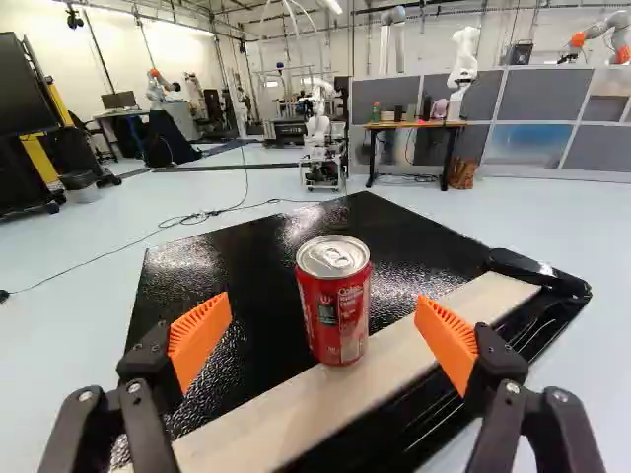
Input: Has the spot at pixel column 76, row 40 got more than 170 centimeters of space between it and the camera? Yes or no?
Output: yes
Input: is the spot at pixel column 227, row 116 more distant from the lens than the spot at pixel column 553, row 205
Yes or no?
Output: yes
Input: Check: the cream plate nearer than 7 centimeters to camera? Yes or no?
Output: No cream plate in view, so I can't say.
